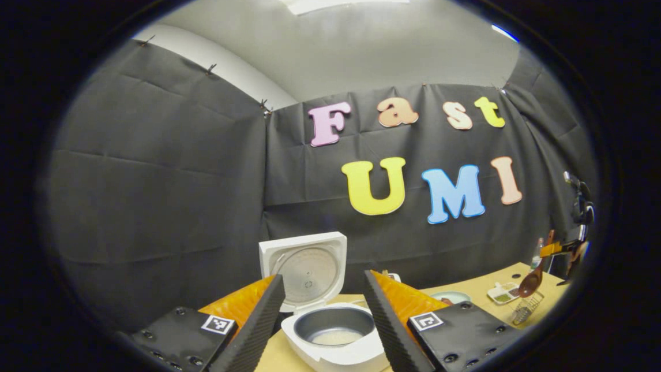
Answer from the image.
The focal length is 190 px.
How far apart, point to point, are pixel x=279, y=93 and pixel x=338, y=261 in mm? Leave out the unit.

3005

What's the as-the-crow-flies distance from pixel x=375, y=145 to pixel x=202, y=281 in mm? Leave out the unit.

1198

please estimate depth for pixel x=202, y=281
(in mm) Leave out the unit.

567

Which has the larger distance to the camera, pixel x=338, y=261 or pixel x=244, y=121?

pixel x=244, y=121

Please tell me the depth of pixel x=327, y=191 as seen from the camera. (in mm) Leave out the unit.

1027

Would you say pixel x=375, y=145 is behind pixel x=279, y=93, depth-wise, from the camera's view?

nope

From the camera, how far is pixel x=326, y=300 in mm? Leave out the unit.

485

